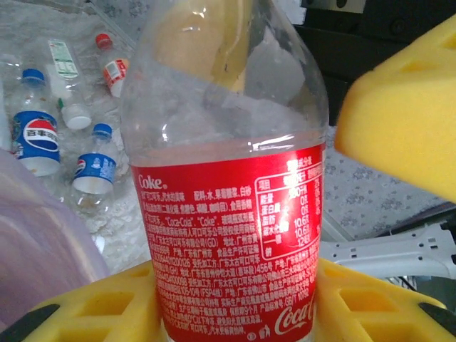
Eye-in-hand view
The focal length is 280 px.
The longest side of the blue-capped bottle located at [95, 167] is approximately 15.0 cm.
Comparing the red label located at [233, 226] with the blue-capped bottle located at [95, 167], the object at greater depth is the blue-capped bottle.
